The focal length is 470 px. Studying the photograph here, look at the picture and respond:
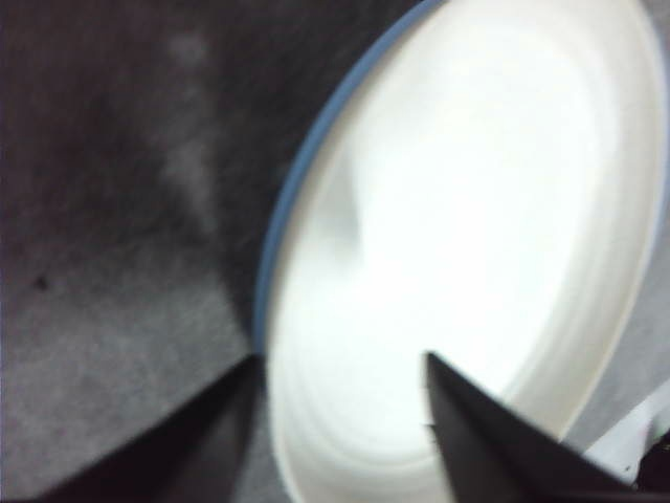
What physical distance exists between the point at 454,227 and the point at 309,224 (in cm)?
6.3

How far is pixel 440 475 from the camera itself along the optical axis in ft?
0.66

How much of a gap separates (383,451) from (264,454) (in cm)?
4.6

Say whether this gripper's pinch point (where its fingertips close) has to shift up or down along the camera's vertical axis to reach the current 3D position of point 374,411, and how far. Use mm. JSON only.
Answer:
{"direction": "down", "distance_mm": 29}

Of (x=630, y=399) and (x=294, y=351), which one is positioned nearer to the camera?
(x=294, y=351)

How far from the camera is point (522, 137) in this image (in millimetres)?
175

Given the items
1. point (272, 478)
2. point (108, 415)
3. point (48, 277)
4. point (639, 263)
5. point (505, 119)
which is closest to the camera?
point (48, 277)

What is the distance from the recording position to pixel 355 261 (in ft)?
0.50

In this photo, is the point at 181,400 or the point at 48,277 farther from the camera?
the point at 181,400

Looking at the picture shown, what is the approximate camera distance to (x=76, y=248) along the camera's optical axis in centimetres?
12.4

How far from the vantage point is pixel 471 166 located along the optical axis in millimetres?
166

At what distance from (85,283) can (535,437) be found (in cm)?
11.4

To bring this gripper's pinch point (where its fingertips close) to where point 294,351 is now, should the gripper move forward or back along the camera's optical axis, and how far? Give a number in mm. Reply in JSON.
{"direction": "forward", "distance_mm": 22}

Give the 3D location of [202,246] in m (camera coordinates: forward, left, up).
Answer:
(0.141, 0.042, 0.002)

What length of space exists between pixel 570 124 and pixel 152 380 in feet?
0.58

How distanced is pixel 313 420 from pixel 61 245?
91mm

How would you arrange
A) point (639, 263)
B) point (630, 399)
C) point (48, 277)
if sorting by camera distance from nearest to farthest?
point (48, 277)
point (639, 263)
point (630, 399)

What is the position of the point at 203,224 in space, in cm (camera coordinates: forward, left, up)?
(13.9, 4.1, 0.8)

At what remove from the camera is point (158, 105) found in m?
0.12

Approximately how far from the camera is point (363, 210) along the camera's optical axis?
0.15 metres

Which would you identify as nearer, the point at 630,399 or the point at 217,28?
the point at 217,28

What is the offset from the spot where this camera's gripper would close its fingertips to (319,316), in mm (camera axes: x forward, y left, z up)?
(26, 8, 9)

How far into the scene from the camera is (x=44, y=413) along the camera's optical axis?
0.438ft

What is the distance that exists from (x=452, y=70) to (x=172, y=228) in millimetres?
94

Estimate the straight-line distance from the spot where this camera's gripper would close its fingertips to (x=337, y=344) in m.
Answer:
0.03

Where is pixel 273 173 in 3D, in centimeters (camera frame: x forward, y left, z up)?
(14.5, 2.1, 2.4)

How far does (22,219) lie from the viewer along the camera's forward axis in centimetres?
11.6
